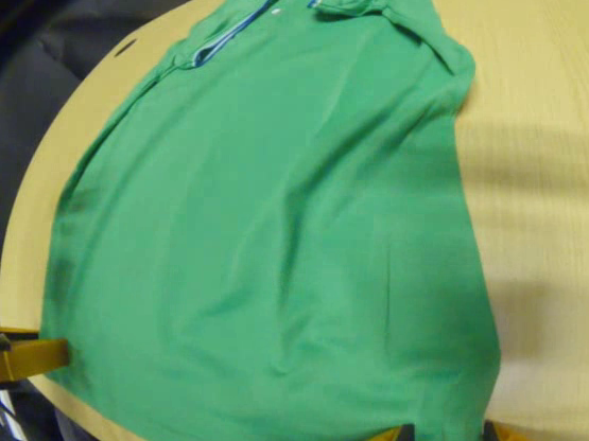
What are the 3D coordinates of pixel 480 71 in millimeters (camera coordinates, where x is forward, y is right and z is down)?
(169, 98, -109)

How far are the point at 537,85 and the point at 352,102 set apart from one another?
4.28 inches

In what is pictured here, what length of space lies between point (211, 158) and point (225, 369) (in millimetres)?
135

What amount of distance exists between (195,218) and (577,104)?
22.7 centimetres

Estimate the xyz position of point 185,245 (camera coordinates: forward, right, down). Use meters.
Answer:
(0.188, -0.064, 0.012)

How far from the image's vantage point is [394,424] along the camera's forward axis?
0.11 meters

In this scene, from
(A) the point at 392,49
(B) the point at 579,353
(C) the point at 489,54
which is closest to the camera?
(B) the point at 579,353

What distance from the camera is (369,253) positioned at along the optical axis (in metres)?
0.14

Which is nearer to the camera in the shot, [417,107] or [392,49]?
[417,107]

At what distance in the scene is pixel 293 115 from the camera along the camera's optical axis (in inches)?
7.79

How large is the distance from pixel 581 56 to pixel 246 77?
0.24m

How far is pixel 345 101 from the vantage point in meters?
0.19

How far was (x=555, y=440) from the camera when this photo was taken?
0.08 m

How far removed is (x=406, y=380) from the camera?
115mm

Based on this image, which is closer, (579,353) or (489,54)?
(579,353)

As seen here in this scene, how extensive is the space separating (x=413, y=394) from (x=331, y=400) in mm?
35

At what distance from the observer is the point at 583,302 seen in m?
0.10

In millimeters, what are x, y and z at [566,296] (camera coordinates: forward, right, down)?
(102, 108, 33)

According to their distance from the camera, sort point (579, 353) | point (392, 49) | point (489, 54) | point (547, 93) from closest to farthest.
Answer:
point (579, 353) → point (547, 93) → point (489, 54) → point (392, 49)

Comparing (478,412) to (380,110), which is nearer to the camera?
(478,412)

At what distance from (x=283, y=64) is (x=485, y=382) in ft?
0.84

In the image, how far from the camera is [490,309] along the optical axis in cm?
11.4

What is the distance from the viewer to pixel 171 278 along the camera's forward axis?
0.602 ft
